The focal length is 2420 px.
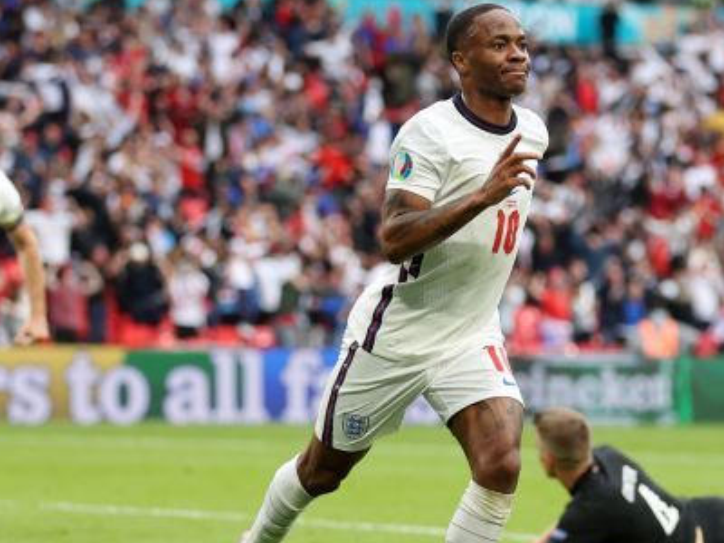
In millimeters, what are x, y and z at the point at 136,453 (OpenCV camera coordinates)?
(-2370, 1914, 25517)

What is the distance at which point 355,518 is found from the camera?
18.0 m

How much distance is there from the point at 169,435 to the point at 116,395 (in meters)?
2.60

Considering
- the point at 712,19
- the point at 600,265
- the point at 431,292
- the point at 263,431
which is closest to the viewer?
the point at 431,292

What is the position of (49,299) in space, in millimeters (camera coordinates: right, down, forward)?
(-4049, 365, 31539)

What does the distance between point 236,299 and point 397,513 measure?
1489 cm

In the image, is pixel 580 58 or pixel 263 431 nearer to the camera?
pixel 263 431

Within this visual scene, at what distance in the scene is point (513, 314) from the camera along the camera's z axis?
112 ft

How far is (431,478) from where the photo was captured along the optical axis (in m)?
22.1

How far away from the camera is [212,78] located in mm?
36864

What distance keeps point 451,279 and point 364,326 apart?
398 millimetres

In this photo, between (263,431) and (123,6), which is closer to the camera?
(263,431)

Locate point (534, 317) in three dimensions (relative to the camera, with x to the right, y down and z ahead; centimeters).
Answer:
(242, 65, 3384)

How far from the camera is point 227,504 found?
19232mm

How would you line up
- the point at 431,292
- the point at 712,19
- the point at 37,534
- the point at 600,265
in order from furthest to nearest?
the point at 712,19 → the point at 600,265 → the point at 37,534 → the point at 431,292

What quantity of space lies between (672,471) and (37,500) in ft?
22.4

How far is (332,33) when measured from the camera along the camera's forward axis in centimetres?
3928

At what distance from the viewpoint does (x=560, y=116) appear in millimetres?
39008

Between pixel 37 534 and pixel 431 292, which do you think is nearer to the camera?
pixel 431 292

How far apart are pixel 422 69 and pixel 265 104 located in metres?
3.59

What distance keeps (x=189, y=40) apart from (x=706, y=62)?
9.90 meters

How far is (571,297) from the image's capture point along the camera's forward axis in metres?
34.5

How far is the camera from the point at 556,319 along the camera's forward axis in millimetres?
34230
